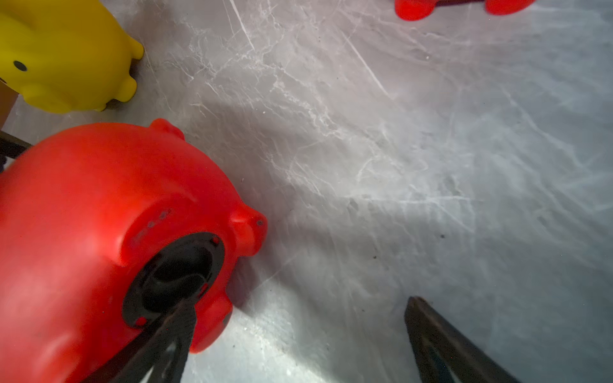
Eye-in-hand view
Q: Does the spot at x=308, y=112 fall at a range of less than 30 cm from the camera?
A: Yep
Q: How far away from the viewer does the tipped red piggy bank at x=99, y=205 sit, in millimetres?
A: That's 71 mm.
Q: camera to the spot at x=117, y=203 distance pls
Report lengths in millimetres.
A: Looks like 72 mm.
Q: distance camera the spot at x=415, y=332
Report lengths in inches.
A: It's about 3.5 in away.
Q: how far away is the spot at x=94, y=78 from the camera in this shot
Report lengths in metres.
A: 0.206 m, roughly.
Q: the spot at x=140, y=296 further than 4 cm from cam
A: Yep
